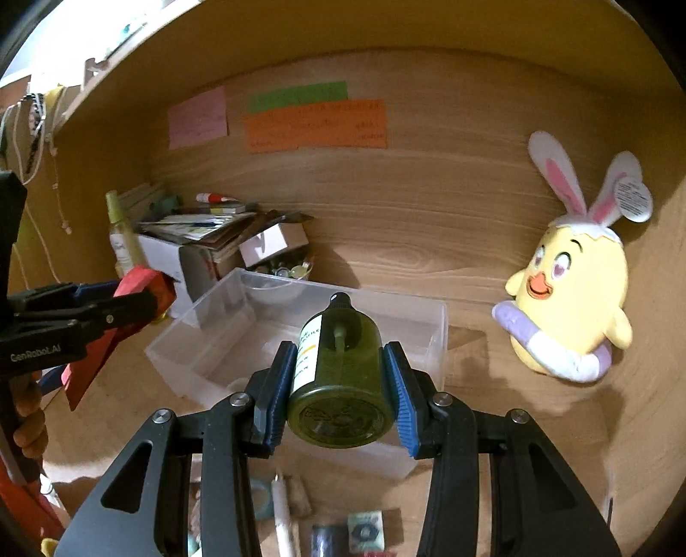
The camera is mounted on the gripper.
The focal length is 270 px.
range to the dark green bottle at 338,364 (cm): 9
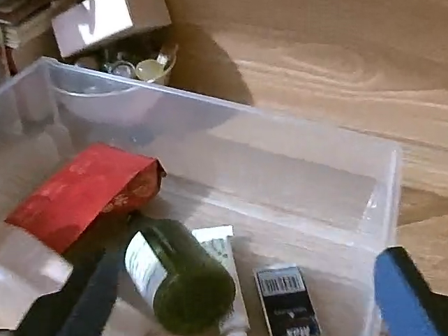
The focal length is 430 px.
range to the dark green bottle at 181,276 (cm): 19
